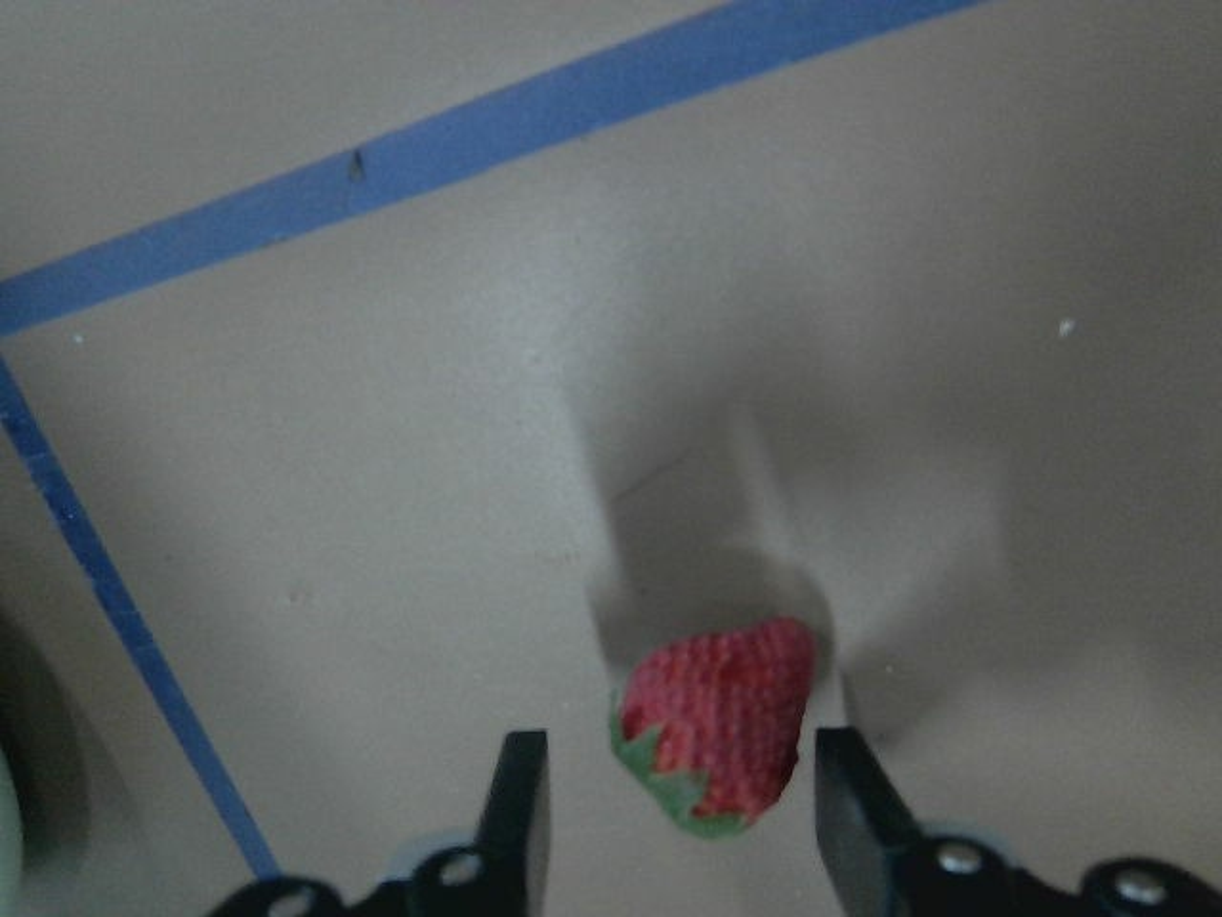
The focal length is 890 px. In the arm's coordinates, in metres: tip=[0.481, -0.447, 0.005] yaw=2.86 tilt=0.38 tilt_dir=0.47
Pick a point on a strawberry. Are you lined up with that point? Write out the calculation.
Strawberry: at (707, 725)
Spot straight below the gripper: (681, 780)
Error right in the picture ~ 0.007 m
Error up in the picture ~ 0.021 m
Picture right, in the arm's axes = (cos(yaw), sin(yaw)) = (cos(2.86), sin(2.86)) = (-0.961, 0.278)
Picture up, in the arm's axes = (-sin(yaw), cos(yaw)) = (-0.278, -0.961)
Move = error right * picture right + error up * picture up = 0.007 * (-0.961, 0.278) + 0.021 * (-0.278, -0.961) = (-0.013, -0.018) m
Target = tip + move = (0.481, -0.447) + (-0.013, -0.018) = (0.468, -0.465) m
Distance to move = sqrt((-0.013)**2 + (-0.018)**2) = 0.022 m
Lined up (within 0.02 m)? 0.022 >= 0.02, so no
